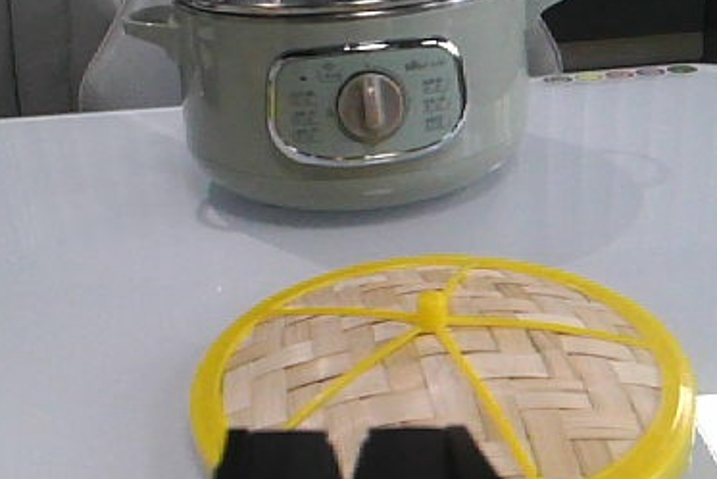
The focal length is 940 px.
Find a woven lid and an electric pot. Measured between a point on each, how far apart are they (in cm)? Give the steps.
Woven lid: pixel (568, 381), depth ≈ 39.2 cm
Electric pot: pixel (350, 54), depth ≈ 55.6 cm
Difference in the image plane ≈ 18.9 cm
Depth difference = 55.6 - 39.2 = 16.4 cm
Straight-line distance = sqrt(difference in the image plane^2 + depth difference^2) = sqrt(18.9^2 + 16.4^2) = 25.0 cm
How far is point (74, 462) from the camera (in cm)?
42.0
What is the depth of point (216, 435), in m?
0.394
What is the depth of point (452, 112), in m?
0.582
